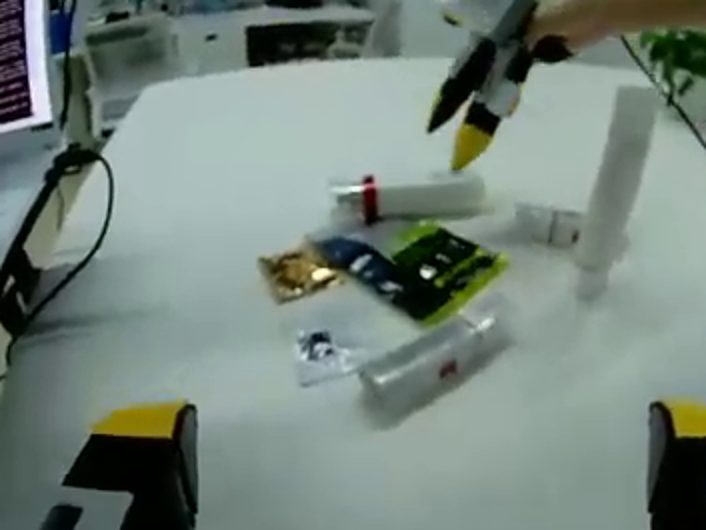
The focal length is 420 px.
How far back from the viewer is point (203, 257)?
0.399 metres

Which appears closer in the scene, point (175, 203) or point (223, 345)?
point (223, 345)

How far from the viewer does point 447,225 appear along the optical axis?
434 mm

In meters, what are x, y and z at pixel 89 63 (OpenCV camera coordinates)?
(-1.246, -0.843, 1.504)

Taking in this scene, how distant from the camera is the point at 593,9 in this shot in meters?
0.265

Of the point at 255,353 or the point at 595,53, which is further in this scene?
the point at 595,53

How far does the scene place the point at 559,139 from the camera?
2.073 ft

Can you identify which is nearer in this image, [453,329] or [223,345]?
[453,329]

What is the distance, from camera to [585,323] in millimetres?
313

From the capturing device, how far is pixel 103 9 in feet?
14.754

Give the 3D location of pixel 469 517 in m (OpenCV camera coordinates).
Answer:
(0.058, 0.144, 0.204)

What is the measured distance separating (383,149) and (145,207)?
33.5cm

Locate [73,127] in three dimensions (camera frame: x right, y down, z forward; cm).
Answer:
(-163.6, -70.4, 195.5)

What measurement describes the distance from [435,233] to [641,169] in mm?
206

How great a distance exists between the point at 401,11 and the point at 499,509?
2.992 metres

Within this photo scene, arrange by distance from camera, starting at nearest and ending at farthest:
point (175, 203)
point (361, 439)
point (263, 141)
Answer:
1. point (361, 439)
2. point (175, 203)
3. point (263, 141)

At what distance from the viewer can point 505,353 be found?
297 mm

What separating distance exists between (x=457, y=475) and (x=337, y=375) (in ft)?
0.349

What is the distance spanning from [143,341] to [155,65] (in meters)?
1.786

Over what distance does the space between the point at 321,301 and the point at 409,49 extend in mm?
2869

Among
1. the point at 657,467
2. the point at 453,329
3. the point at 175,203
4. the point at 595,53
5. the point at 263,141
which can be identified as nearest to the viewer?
the point at 657,467

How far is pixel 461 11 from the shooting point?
0.303m

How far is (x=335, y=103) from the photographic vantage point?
76.1cm
